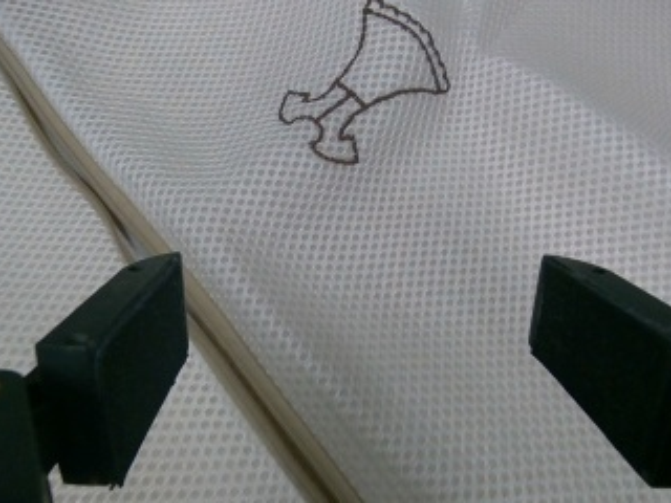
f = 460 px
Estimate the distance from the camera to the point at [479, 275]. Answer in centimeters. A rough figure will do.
18

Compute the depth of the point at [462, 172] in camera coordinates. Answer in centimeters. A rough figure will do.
20

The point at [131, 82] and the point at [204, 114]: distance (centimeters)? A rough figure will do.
4

